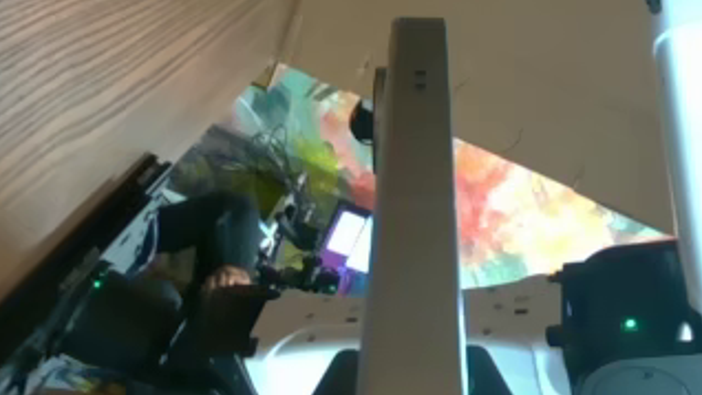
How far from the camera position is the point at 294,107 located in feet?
8.26

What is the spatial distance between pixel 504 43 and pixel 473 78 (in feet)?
0.20

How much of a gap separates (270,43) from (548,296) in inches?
21.89

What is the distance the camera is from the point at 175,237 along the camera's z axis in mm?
1647

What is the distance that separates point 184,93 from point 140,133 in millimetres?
71

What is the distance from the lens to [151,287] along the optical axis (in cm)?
51.0

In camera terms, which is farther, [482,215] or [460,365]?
[482,215]

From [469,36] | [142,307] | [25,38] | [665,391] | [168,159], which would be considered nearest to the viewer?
[25,38]

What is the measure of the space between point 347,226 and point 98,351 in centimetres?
198.5

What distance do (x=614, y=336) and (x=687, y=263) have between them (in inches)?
2.18

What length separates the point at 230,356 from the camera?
453 mm

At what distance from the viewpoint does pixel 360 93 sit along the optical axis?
0.95 m

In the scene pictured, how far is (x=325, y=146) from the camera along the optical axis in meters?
2.56

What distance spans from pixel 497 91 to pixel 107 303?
1.919ft

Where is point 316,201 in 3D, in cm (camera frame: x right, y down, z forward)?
(-11.5, 1.1, 254.3)

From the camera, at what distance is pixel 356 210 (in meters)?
2.51

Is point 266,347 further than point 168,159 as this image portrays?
No

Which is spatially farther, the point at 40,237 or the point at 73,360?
the point at 73,360

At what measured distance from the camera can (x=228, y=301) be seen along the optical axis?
501 millimetres

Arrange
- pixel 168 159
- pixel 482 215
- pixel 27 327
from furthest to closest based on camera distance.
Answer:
pixel 482 215
pixel 168 159
pixel 27 327

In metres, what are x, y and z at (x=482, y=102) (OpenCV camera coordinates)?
(0.173, -0.125, 0.921)

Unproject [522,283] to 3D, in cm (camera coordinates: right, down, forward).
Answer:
(10.3, 5.1, 43.0)

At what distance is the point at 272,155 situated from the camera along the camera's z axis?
252.4 centimetres
